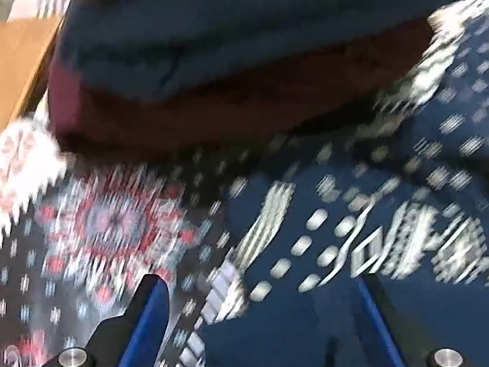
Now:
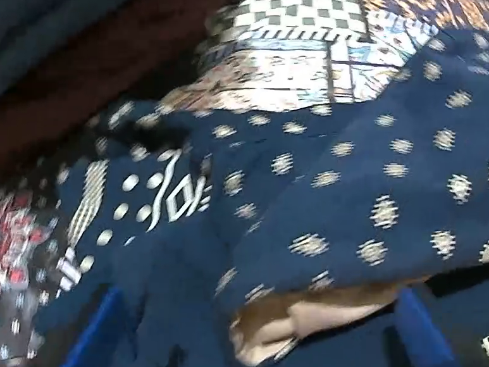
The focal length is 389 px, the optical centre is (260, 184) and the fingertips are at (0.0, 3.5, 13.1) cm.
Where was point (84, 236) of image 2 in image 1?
[258, 260]
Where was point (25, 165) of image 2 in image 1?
[182, 155]
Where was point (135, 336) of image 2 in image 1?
out of view
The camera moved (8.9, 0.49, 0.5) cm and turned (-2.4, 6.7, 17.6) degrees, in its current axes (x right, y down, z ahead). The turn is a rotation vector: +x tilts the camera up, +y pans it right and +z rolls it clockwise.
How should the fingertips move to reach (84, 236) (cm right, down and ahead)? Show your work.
Match in image 1: (258, 260)
Lens distortion: too large to triangulate
Estimated depth ~ 21.3 cm
Right of the camera ~ -10.5 cm
Down from the camera ~ 3.1 cm
Offset = (right, down, depth) - fingertips = (-10.5, 3.1, 21.3) - (0.0, 3.5, 13.1) = (-10.5, -0.4, 8.2) cm
Would closing now pinch that exact spot? no
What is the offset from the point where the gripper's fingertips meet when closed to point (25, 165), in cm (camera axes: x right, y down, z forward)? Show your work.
Match in image 1: (182, 155)
Lens distortion: too large to triangulate
Estimated depth ~ 26.1 cm
Right of the camera ~ -18.2 cm
Down from the camera ~ -1.5 cm
Offset = (right, down, depth) - fingertips = (-18.2, -1.5, 26.1) - (0.0, 3.5, 13.1) = (-18.2, -5.0, 13.0) cm
Would closing now pinch that exact spot? no
